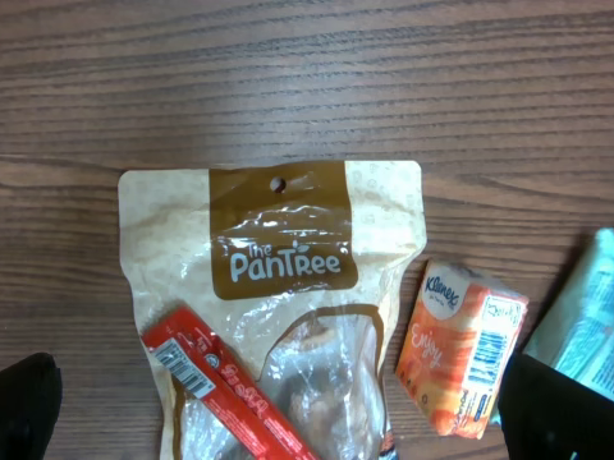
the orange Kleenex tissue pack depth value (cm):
19.0
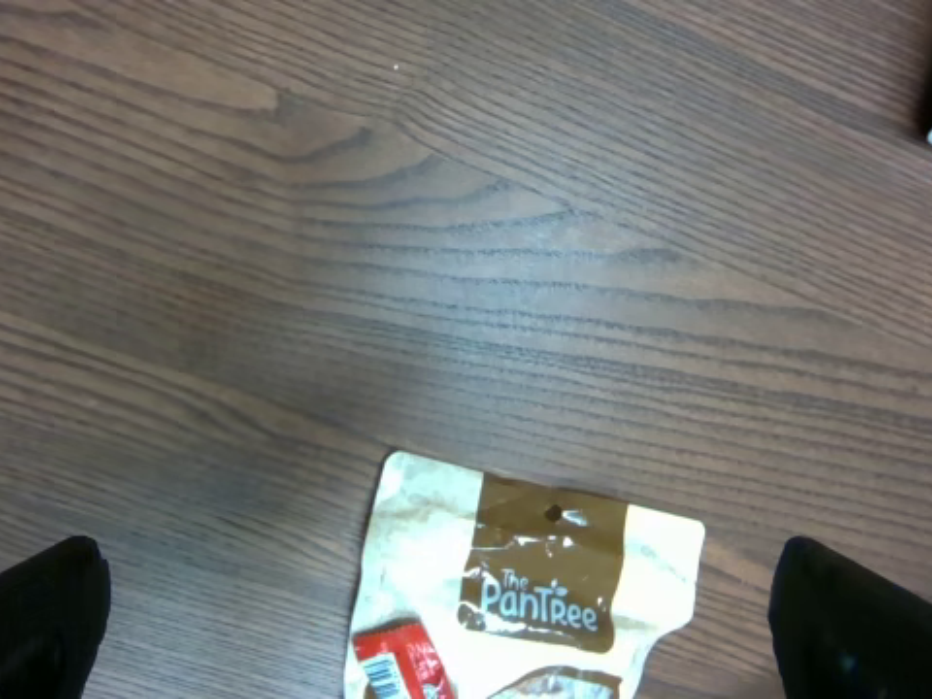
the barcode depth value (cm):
26.4
